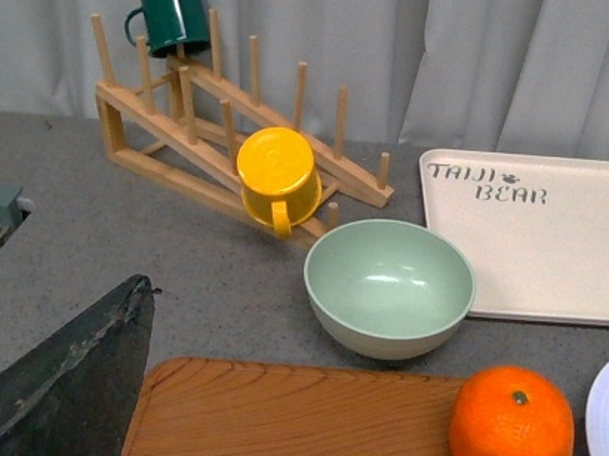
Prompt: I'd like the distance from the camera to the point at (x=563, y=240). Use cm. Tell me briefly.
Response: Looks like 60.7 centimeters.

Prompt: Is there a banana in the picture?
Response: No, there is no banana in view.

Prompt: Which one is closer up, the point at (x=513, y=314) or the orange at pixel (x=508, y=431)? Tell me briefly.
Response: The orange at pixel (x=508, y=431) is the nearer one.

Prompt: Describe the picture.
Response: A gray surface holds a wooden rack with a green mug and a yellow mug, a pale green bowl, an off-white tray, a brown wooden board and an orange, with a light curtain behind.

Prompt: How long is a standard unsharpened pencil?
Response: A standard unsharpened pencil is about 19 centimeters long.

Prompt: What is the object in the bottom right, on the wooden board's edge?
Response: An orange fruit

